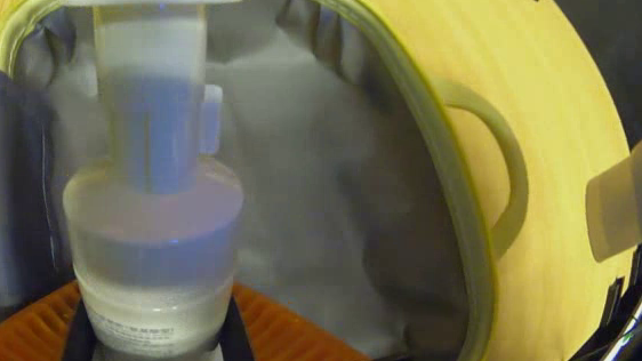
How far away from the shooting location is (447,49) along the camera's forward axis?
356 mm

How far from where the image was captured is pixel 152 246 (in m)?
0.072

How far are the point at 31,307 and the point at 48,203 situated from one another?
7.1 cm

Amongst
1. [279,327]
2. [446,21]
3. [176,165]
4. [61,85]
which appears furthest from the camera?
[446,21]

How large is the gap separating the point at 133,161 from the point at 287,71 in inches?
7.12

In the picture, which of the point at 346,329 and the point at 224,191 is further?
the point at 346,329

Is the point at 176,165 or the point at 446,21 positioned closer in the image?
the point at 176,165

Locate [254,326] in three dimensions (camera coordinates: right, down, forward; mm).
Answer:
(-18, 57, 117)

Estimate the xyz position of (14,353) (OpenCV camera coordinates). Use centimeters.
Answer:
(-7.7, 6.2, 6.7)

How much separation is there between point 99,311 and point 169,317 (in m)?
0.021

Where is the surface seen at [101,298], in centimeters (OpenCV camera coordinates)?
(-5.5, 3.9, 8.1)

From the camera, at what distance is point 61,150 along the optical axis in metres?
0.158

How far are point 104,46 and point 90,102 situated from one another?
0.509 feet

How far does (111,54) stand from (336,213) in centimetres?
17.2

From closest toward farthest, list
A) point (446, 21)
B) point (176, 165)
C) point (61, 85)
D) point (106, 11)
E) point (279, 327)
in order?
point (106, 11)
point (176, 165)
point (279, 327)
point (61, 85)
point (446, 21)

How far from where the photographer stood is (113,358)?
3.96 inches

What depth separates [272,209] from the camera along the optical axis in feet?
0.666

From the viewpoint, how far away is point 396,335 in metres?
0.207

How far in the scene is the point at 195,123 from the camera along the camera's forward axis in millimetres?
77

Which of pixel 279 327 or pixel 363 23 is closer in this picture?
pixel 279 327

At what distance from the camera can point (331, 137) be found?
0.744 ft

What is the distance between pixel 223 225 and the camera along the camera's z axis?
0.084 m

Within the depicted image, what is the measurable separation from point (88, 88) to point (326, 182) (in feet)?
0.521
